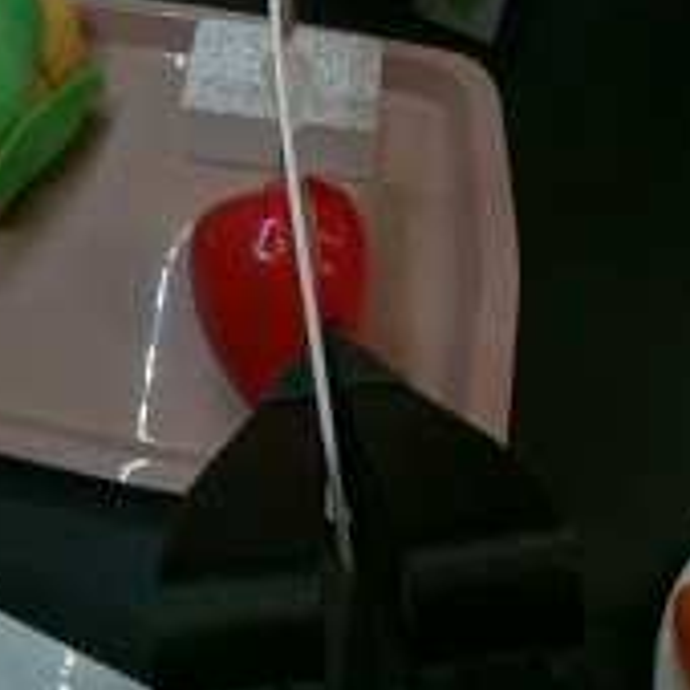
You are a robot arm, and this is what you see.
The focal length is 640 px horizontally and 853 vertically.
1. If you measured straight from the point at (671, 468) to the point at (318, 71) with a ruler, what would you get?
Approx. 16.6 cm
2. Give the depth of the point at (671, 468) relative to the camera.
Approx. 22.1 cm
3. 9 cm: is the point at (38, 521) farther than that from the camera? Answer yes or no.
Yes
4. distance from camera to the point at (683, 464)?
Approx. 22.1 cm
